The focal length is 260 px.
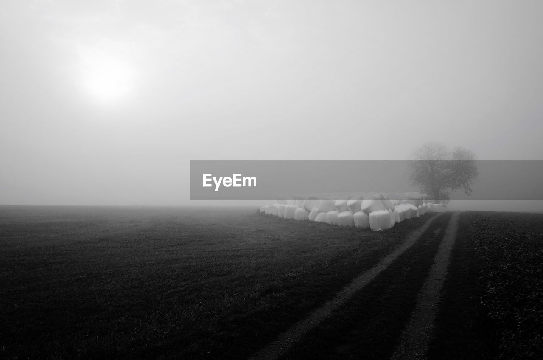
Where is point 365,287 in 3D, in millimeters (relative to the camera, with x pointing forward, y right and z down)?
(10969, 4054, 4600)

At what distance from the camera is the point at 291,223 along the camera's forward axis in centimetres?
3241

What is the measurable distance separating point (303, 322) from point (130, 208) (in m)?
68.8

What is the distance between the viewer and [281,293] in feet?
33.9

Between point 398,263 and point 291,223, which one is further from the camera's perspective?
point 291,223

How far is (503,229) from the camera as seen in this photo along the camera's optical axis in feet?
70.9

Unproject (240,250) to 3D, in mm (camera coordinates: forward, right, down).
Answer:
(18172, -2218, 4995)

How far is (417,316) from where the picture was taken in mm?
8383

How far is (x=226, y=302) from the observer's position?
376 inches

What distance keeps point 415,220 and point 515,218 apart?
11173 mm

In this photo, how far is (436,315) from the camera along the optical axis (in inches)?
329

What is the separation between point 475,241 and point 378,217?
790 cm

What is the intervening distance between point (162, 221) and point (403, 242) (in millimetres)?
26466

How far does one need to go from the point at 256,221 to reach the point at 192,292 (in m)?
24.9

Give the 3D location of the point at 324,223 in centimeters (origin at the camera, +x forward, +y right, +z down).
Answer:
(2989, 618, 509)

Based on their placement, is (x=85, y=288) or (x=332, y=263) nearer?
(x=85, y=288)

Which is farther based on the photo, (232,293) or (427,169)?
(427,169)

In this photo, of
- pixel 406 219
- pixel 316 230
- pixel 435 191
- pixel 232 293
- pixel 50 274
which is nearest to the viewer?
pixel 232 293

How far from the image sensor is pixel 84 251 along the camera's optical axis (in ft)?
55.2

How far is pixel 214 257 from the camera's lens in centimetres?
1627

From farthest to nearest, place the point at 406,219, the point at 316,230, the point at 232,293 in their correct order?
the point at 406,219, the point at 316,230, the point at 232,293

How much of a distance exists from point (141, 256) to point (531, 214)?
53.1 metres

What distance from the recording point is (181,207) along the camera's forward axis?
255 feet
